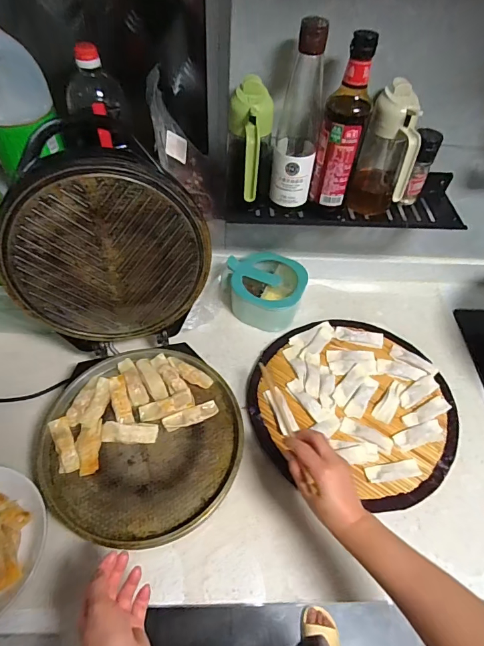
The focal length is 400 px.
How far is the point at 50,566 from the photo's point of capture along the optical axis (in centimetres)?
52.4

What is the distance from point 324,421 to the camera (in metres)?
0.653

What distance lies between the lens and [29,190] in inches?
19.33

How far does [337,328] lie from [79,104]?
0.578 m

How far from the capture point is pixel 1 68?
59.6cm

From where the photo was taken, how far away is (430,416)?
26.67 inches

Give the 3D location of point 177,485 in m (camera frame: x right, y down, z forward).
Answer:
(-0.093, 0.235, 0.576)

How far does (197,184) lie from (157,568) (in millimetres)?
600

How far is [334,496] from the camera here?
46.7 cm

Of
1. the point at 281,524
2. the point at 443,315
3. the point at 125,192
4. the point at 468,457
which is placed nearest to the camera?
the point at 125,192

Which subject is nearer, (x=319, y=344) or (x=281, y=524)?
(x=281, y=524)

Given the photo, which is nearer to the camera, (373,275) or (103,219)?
(103,219)

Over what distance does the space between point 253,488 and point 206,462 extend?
87 mm

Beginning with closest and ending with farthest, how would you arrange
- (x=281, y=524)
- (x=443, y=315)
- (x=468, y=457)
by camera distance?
(x=281, y=524)
(x=468, y=457)
(x=443, y=315)

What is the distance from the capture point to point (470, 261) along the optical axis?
2.684 feet

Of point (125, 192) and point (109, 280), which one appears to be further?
point (109, 280)

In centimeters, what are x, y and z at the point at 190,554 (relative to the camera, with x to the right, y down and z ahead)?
(-7.2, 32.4, 56.0)

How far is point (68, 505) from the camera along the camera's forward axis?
0.545 meters

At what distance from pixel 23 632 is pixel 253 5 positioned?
836 millimetres

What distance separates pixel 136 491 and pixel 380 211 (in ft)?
1.908

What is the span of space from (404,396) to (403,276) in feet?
0.929

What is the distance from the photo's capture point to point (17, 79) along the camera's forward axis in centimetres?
61.7

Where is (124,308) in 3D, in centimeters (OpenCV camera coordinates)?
(-18.7, -2.3, 63.2)
